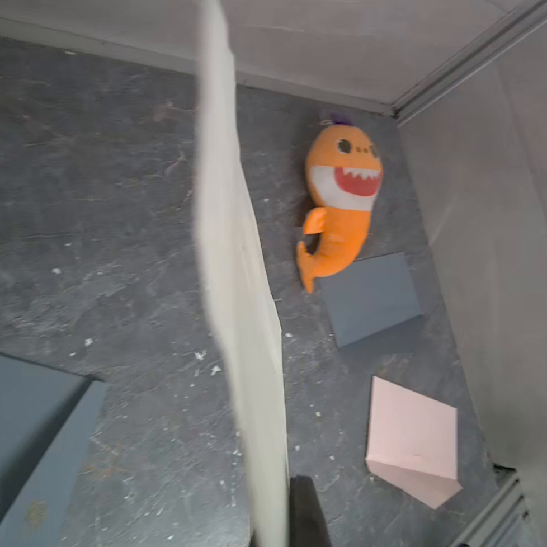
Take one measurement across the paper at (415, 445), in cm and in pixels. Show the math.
Physical size ≈ 14.8 cm
Opposite edges: (411, 495), (420, 394)
Size in the image = √((420 - 411)² + (495 - 394)²) = 101 px
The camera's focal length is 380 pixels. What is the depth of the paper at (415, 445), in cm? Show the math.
Distance = focal length · physical size / size in the image = 380 · 14.8 / 101 = 55.7 cm
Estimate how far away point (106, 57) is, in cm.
43.1
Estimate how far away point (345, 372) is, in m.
0.54
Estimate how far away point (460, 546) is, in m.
0.60
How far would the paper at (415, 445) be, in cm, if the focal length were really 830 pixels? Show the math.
Distance = focal length · physical size / size in the image = 830 · 14.8 / 101 = 121.6 cm
